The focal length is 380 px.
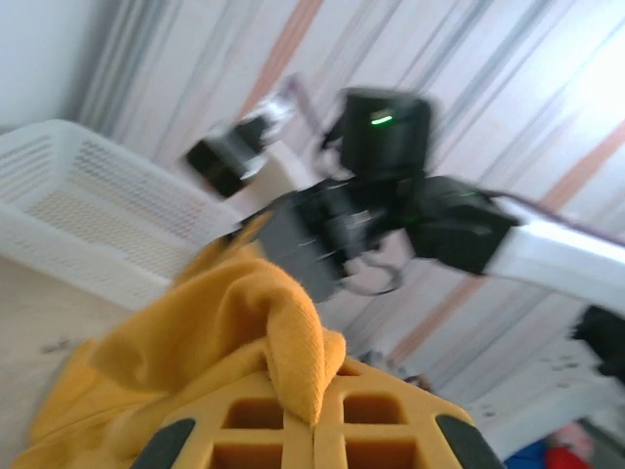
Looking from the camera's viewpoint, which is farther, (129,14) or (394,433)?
(129,14)

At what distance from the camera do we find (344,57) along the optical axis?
63.3 centimetres

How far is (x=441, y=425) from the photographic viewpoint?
2.37 inches

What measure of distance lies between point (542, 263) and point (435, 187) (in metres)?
0.107

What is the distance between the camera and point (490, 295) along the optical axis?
2.382ft

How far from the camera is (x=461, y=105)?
626 mm

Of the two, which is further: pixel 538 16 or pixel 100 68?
pixel 100 68

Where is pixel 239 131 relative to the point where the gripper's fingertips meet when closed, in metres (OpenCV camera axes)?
(-0.043, -0.096, 0.142)

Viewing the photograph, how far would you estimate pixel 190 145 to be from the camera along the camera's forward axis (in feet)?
2.407

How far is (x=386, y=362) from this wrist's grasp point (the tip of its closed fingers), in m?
0.761

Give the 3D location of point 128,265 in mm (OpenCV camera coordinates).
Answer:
(-213, 39, 448)

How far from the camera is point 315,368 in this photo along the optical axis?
0.069 metres

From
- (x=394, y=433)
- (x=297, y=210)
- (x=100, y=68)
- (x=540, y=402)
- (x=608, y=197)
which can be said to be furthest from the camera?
(x=100, y=68)

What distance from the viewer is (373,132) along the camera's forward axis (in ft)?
0.880

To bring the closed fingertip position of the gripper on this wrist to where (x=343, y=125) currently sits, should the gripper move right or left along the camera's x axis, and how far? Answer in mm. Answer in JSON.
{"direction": "right", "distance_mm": 25}

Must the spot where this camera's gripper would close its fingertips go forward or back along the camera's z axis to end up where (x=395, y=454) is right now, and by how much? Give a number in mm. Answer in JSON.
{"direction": "back", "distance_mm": 34}

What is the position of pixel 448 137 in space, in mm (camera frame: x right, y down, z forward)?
(239, -161, 646)

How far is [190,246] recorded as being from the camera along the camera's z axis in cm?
70.4

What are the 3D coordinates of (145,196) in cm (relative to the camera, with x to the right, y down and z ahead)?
(-28.8, -6.2, 67.3)

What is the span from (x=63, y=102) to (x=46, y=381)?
582mm

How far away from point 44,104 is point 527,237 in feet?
2.704

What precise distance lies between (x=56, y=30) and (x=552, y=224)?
772 millimetres

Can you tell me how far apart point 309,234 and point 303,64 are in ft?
1.651

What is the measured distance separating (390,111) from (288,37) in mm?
456

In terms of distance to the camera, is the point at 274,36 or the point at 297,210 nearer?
the point at 297,210

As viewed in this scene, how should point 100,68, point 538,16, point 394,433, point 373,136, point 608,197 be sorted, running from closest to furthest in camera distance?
point 394,433
point 373,136
point 538,16
point 608,197
point 100,68

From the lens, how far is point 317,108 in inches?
26.33
